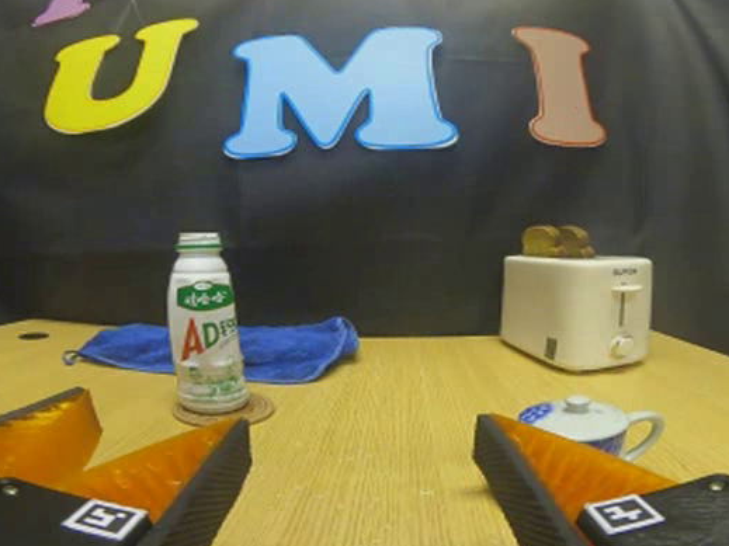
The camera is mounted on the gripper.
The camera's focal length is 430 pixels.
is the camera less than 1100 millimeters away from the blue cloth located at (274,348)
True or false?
true
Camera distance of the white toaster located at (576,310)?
453 millimeters
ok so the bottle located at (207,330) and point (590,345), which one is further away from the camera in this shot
point (590,345)
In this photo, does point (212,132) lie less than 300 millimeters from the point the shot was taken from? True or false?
false
